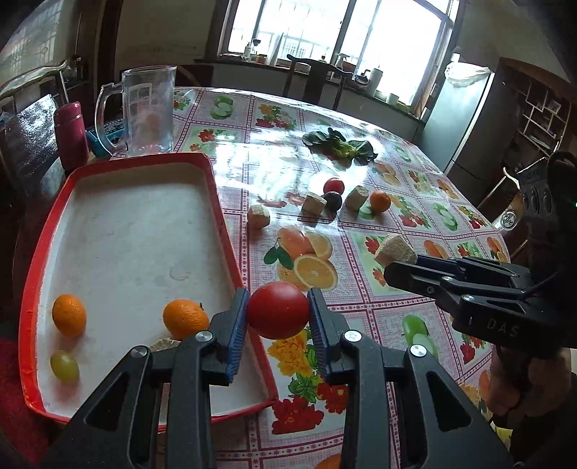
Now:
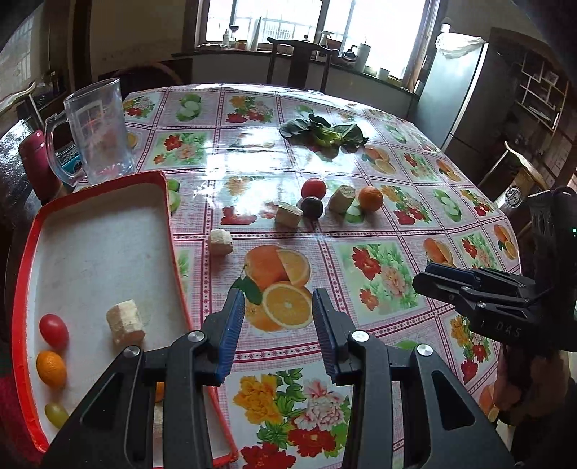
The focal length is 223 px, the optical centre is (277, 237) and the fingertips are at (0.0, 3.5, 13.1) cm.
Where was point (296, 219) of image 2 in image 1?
[320, 207]
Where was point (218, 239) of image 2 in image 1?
[259, 212]
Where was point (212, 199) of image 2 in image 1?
[246, 185]
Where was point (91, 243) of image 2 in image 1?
[127, 207]
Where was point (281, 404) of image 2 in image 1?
[311, 357]
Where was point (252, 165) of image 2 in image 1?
[280, 164]
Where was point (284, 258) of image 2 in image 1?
[310, 236]
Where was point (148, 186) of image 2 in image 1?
[189, 165]
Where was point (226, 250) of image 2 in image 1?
[264, 222]
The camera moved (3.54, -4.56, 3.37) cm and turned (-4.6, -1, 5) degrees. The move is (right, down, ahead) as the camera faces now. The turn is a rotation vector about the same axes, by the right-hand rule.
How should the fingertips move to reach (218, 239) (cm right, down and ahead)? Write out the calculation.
In image 1: (259, 212)
Lens distortion: small
Without the rotation = (259, 212) rotated by (4.6, 1, -5) degrees = (260, 195)
Parallax in y = 195 - 239 = -44 px
Pixels from centre = 195 - 237 = -42 px
Depth = (focal length × move down - pixels from centre × move ahead) / parallax = (223 × (-4.56) - (-42) × 3.37) / (-44) = (-1016.88 - (-141.54)) / (-44) = -875.34 / (-44) = 19.9 cm
Right of the camera = (x - centre x) × depth / focal length = (218 - 277) × 19.9 / 223 = -5.3 cm
Down from the camera = (y - centre y) × depth / focal length = (239 - 237) × 19.9 / 223 = 0.2 cm
From the fingertips = (right, down, depth) - fingertips = (-5.3, 0.2, 19.9) - (0.0, 3.5, 13.1) = (-5.3, -3.3, 6.8) cm
Between the fingers? no
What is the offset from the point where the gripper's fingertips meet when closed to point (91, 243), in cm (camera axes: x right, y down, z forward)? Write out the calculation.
In image 1: (127, 207)
Lens distortion: too large to triangulate
Estimated depth ≈ 18.7 cm
Right of the camera ≈ -21.1 cm
Down from the camera ≈ 0.7 cm
From the fingertips = (right, down, depth) - fingertips = (-21.1, 0.7, 18.7) - (0.0, 3.5, 13.1) = (-21.1, -2.8, 5.6) cm
Between the fingers? no
